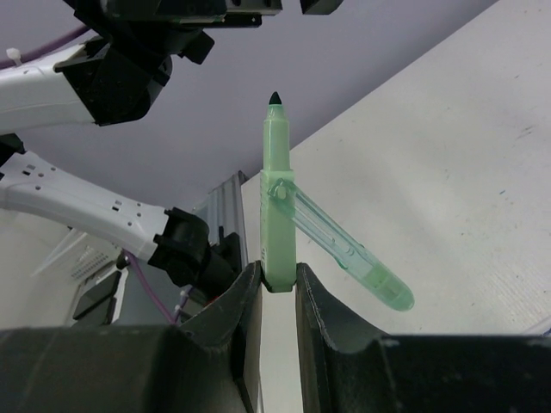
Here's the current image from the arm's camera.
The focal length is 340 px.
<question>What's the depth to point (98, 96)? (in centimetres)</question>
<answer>The depth is 27.8 centimetres.</answer>
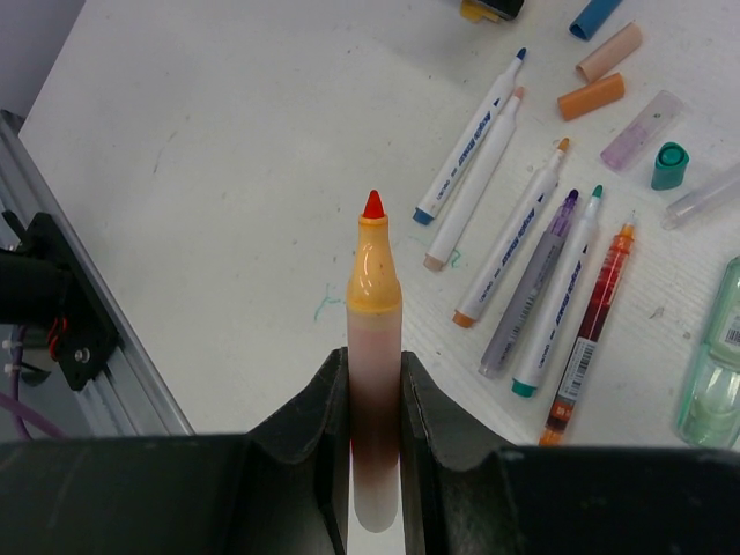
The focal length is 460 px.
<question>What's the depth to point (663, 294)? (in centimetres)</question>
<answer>The depth is 21.0 centimetres.</answer>
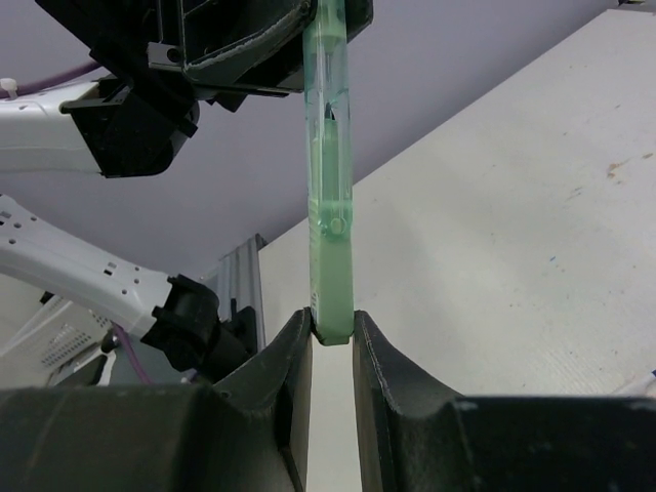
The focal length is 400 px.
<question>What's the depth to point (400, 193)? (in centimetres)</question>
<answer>The depth is 61.5 centimetres.</answer>
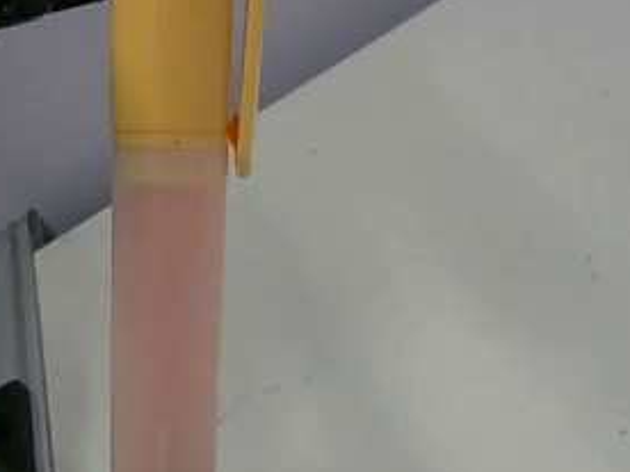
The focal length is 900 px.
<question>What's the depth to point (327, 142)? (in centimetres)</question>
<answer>The depth is 63.8 centimetres.</answer>
